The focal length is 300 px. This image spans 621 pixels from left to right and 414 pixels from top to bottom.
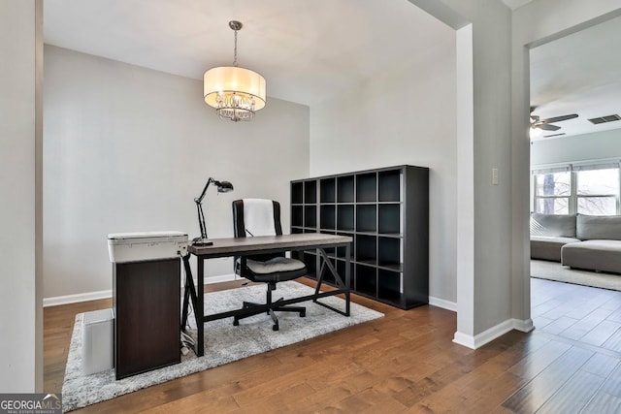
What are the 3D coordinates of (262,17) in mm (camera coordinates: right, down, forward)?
(-413, -1625, 2559)

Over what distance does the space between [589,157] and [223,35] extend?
23.7ft

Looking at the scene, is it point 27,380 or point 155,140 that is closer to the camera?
point 27,380

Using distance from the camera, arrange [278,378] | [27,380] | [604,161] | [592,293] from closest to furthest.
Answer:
[27,380] < [278,378] < [592,293] < [604,161]

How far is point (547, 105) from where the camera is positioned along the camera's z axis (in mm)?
4594

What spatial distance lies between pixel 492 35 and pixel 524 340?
233 cm

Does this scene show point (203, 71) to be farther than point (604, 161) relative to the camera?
No

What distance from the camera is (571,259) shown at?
15.5 feet

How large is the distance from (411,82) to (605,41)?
1780mm

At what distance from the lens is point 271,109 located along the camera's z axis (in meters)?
4.46

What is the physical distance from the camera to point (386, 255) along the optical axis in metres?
3.52

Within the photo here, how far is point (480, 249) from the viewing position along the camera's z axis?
2168 mm

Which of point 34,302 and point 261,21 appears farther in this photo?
point 261,21

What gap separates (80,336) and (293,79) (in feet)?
11.3

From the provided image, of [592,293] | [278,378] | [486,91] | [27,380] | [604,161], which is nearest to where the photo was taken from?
[27,380]

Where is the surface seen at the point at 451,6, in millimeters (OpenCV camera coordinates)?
(943, -1341, 1989)

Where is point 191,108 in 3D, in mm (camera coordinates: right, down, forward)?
(-1520, -1266, 3809)

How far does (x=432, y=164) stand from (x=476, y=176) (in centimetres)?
105

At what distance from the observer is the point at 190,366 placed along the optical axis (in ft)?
6.07

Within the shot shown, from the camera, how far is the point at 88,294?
10.6 ft

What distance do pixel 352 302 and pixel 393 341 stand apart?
38.2 inches

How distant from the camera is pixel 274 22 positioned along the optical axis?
2621mm

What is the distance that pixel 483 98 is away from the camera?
221cm
